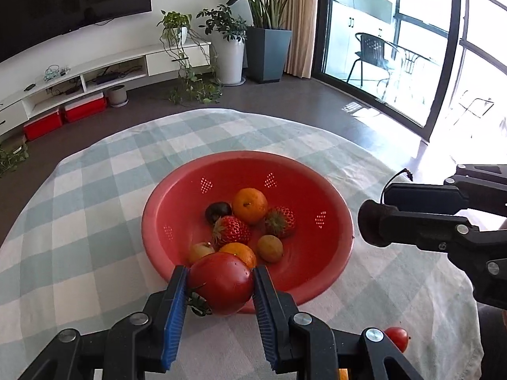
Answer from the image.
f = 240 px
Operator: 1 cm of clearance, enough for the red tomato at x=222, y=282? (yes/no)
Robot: No.
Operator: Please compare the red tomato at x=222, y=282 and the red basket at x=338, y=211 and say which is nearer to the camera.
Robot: red tomato
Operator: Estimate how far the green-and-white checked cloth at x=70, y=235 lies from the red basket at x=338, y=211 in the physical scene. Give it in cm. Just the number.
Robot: 31.1
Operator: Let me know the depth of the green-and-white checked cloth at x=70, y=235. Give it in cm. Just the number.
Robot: 26.8
